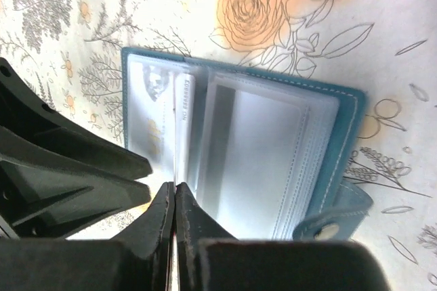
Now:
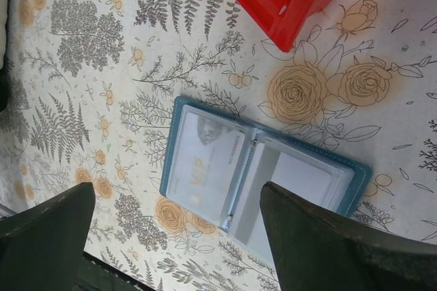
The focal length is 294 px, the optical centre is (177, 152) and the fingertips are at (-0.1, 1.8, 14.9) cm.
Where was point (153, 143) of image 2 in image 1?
[113, 112]
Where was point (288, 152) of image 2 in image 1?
[244, 88]
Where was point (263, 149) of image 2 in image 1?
[215, 91]
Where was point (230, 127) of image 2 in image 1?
[177, 70]
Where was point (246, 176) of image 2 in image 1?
[202, 132]
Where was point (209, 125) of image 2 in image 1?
[154, 74]
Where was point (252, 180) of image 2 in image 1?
[209, 137]
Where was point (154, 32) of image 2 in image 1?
out of view
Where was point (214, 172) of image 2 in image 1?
[169, 134]
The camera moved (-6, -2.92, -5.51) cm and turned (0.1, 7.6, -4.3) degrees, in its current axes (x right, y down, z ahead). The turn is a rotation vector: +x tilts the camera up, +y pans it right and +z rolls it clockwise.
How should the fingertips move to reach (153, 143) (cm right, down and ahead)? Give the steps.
In image 1: (113, 112)
Lens distortion: small
With the camera's turn undone = (113, 112) rotated by (-0.1, -7.6, 4.3) degrees = (74, 105)
Parallax in x = 74 − 153 = -79 px
Pixels from centre = 74 − 177 = -103 px
Depth = (focal length × move right − pixels from centre × move ahead) ÷ parallax = (294 × (-6) − (-103) × (-5.51)) ÷ (-79) = (-1764 − 567.53) ÷ (-79) = -2331.53 ÷ (-79) = 29.5 cm
Right of the camera = (x − centre x) × depth ÷ focal length = (153 − 177) × 29.5 ÷ 294 = -2.4 cm
Down from the camera = (y − centre y) × depth ÷ focal length = (143 − 152) × 29.5 ÷ 294 = -0.9 cm
Offset = (right, down, depth) − fingertips = (-2.4, -0.9, 29.5) − (-0.1, 1.8, 14.9) = (-2.3, -2.7, 14.6) cm
Between the fingers? no
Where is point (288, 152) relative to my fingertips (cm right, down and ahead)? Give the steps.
In image 1: (244, 88)
Lens distortion: small
With the camera's turn undone = (244, 88) rotated by (-0.1, -7.6, 4.3) degrees = (208, 94)
Parallax in x = 208 − 288 = -80 px
Pixels from centre = 208 − 177 = 31 px
Depth = (focal length × move right − pixels from centre × move ahead) ÷ parallax = (294 × (-6) − 31 × (-5.51)) ÷ (-80) = (-1764 − (-170.81)) ÷ (-80) = -1593.19 ÷ (-80) = 19.9 cm
Right of the camera = (x − centre x) × depth ÷ focal length = (288 − 177) × 19.9 ÷ 294 = 7.5 cm
Down from the camera = (y − centre y) × depth ÷ focal length = (152 − 152) × 19.9 ÷ 294 = 0.0 cm
Offset = (right, down, depth) − fingertips = (7.5, 0.0, 19.9) − (-0.1, 1.8, 14.9) = (7.6, -1.8, 5.0) cm
Between the fingers? no
